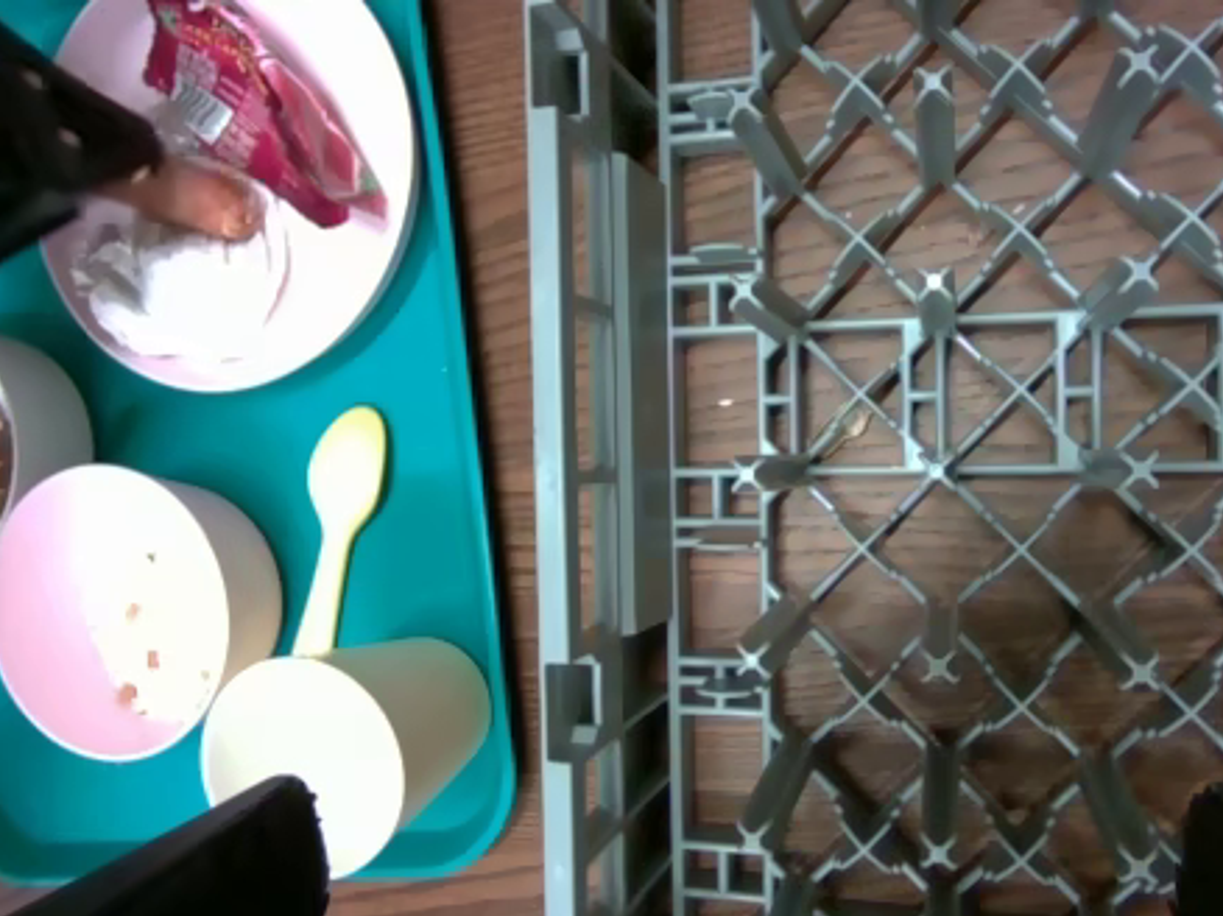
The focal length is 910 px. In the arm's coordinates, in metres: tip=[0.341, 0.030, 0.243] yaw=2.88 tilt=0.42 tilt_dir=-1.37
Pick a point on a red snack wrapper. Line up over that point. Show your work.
Red snack wrapper: pixel (263, 124)
Where the gripper would land: (885, 560)
Gap right in the picture: about -0.244 m
Gap up in the picture: about 0.170 m
Picture right, in the arm's axes = (cos(yaw), sin(yaw)) = (cos(2.88), sin(2.88)) = (-0.966, 0.259)
Picture up, in the arm's axes = (-sin(yaw), cos(yaw)) = (-0.259, -0.966)
Move = gap right * picture right + gap up * picture up = -0.244 * (-0.966, 0.259) + 0.170 * (-0.259, -0.966) = (0.192, -0.227) m
New position = tip + move = (0.341, 0.030) + (0.192, -0.227) = (0.533, -0.197) m
Distance to move = sqrt(0.192^2 + (-0.227)^2) = 0.297 m
Lined up already (within 0.02 m)? 0.297 >= 0.02, so no
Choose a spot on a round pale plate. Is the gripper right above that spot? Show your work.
Round pale plate: pixel (381, 121)
Where the gripper would land: (885, 560)
Gap right in the picture: about -0.203 m
Gap up in the picture: about 0.173 m
Picture right, in the arm's axes = (cos(yaw), sin(yaw)) = (cos(2.88), sin(2.88)) = (-0.966, 0.259)
Picture up, in the arm's axes = (-sin(yaw), cos(yaw)) = (-0.259, -0.966)
Move = gap right * picture right + gap up * picture up = -0.203 * (-0.966, 0.259) + 0.173 * (-0.259, -0.966) = (0.151, -0.220) m
New position = tip + move = (0.341, 0.030) + (0.151, -0.220) = (0.492, -0.190) m
Distance to move = sqrt(0.151^2 + (-0.220)^2) = 0.267 m
Lined up (within 0.02 m)? 0.267 >= 0.02, so no
